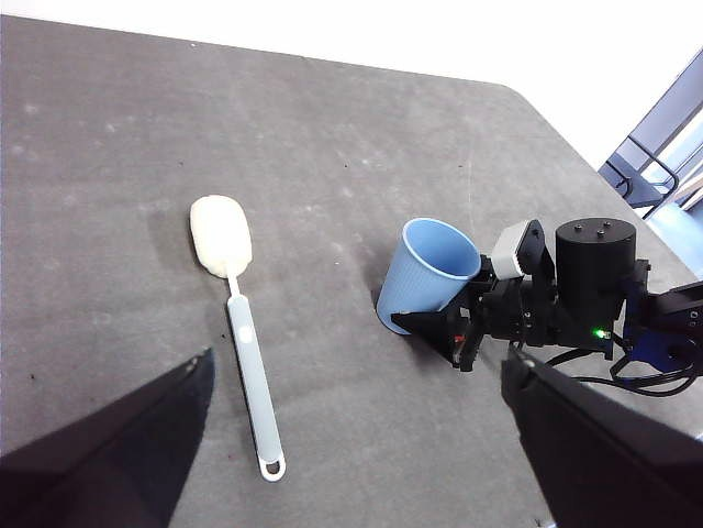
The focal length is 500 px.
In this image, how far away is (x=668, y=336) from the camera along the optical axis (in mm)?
389

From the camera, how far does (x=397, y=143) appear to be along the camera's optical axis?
0.80m

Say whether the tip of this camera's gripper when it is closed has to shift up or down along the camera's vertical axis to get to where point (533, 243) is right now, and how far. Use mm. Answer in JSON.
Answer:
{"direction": "up", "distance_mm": 45}

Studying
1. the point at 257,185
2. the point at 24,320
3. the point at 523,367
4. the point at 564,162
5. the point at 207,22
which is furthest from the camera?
the point at 564,162

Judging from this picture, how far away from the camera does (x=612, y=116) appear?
4.795ft

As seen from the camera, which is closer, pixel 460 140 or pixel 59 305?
pixel 59 305

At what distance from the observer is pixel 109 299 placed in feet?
1.43

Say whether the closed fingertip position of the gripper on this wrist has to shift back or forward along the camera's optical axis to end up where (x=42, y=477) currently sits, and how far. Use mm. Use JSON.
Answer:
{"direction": "back", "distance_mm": 62}

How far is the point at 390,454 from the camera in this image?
44.2 cm

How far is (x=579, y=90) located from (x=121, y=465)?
144.1cm

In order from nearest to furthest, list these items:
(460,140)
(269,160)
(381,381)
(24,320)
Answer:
(24,320)
(381,381)
(269,160)
(460,140)

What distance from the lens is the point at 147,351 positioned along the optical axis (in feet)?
1.38

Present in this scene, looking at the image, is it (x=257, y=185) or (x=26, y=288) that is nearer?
(x=26, y=288)

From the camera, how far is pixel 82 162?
1.736 feet

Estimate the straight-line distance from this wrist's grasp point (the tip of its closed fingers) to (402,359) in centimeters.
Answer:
39.5

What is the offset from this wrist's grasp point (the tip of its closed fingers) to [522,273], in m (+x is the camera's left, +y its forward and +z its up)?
(-0.135, 0.280, 0.020)

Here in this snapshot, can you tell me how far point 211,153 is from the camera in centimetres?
61.7

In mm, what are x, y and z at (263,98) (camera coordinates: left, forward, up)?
(142, 740, 246)

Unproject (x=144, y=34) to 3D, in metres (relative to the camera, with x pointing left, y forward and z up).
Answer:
(0.313, 0.730, 0.335)

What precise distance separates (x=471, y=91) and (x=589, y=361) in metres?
0.65

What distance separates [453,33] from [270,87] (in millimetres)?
417

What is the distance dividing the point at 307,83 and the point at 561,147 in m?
0.56

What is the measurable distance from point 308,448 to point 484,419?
0.19 m

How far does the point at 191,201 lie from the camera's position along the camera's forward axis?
552mm

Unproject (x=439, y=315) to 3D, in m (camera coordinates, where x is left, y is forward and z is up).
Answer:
(-0.078, 0.481, -0.049)

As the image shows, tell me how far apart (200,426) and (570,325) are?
0.37m

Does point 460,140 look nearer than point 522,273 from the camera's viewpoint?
No
